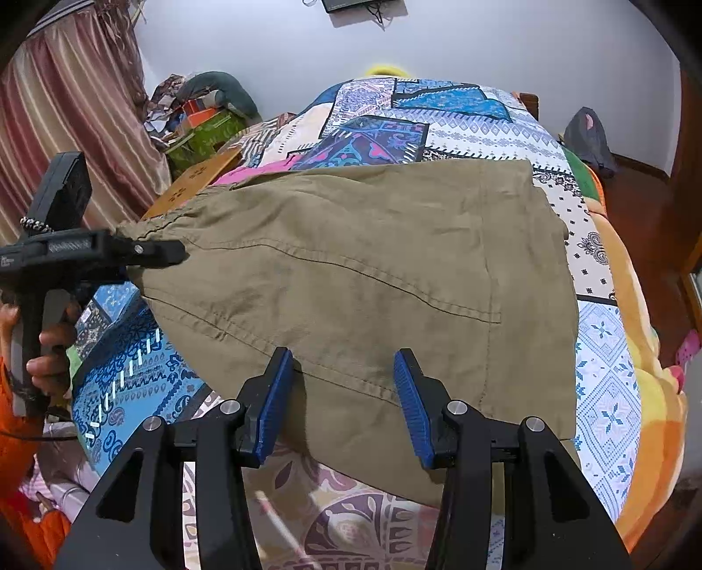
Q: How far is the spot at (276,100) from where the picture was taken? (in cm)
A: The camera is 144.4 centimetres from the spot at (276,100).
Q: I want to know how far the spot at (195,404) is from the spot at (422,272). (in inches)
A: roughly 5.7 inches
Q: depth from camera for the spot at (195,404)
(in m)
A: That's 0.111 metres.
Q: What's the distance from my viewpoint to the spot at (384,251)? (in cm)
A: Its depth is about 16.5 centimetres.
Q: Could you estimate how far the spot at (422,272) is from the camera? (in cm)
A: Close to 15.6 centimetres.
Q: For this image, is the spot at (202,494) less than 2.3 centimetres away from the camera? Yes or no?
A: no
